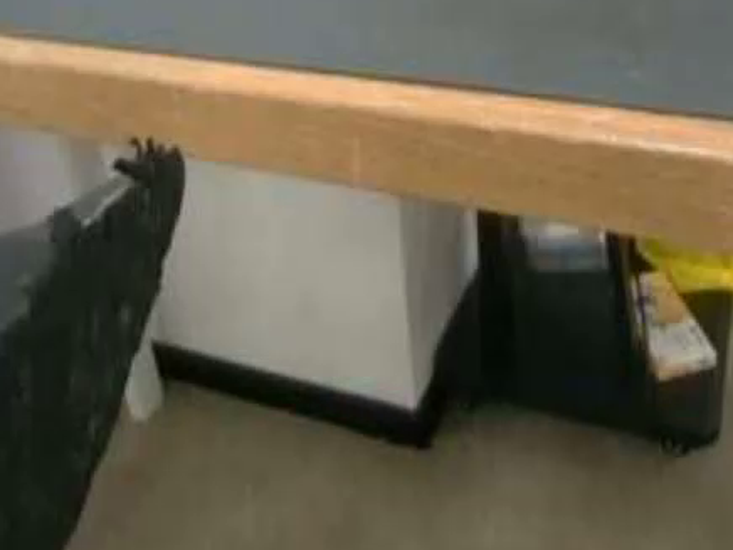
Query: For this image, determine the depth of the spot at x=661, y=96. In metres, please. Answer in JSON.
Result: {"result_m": 0.23}
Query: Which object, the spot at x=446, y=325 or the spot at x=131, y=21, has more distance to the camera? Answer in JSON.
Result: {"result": "spot at x=446, y=325"}
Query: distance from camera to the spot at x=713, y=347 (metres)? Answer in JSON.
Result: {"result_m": 1.26}
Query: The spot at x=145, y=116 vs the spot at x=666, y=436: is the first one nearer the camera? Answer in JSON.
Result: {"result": true}
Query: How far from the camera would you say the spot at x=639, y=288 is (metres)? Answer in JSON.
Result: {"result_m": 1.30}
